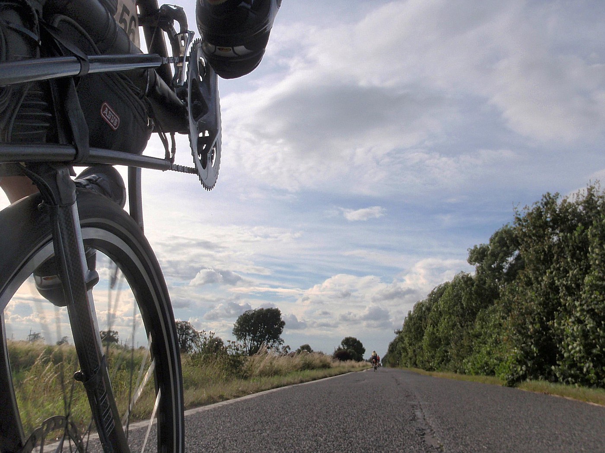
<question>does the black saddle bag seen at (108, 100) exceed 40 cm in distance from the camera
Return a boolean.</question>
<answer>True</answer>
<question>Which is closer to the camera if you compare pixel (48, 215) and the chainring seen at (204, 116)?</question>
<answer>pixel (48, 215)</answer>
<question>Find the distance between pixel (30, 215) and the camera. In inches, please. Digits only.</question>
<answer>23.8</answer>
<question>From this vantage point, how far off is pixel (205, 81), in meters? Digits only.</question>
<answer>0.958</answer>
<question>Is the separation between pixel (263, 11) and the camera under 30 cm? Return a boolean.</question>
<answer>False</answer>
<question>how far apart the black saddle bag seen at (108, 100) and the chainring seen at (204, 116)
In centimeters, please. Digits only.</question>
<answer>23.7</answer>
